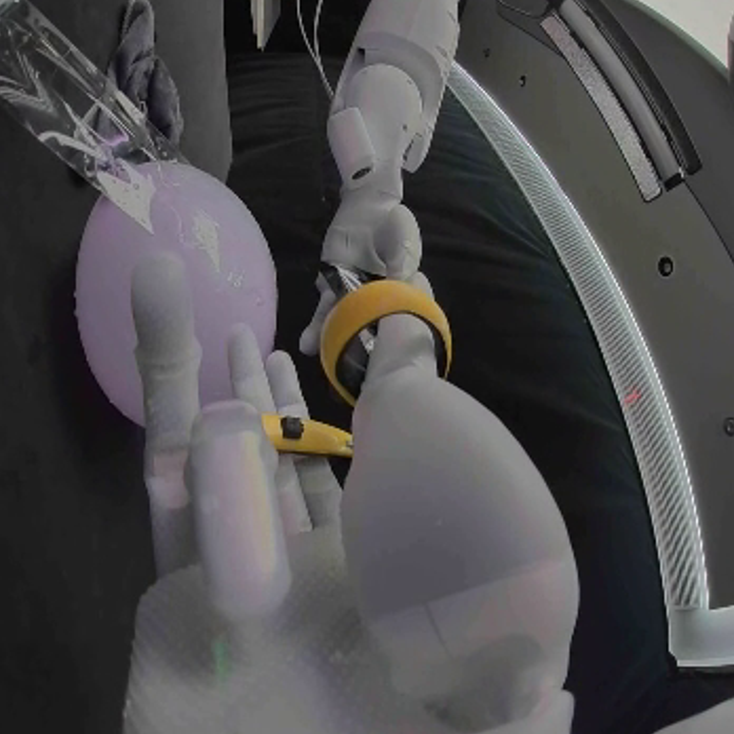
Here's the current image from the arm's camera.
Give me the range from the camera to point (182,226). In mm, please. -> 133 mm.
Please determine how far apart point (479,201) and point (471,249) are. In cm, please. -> 37.2 cm.
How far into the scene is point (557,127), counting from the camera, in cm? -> 122.7 cm.
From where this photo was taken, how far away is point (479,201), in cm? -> 137.3 cm.
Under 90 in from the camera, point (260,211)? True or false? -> True.
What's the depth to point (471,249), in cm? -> 119.4 cm.
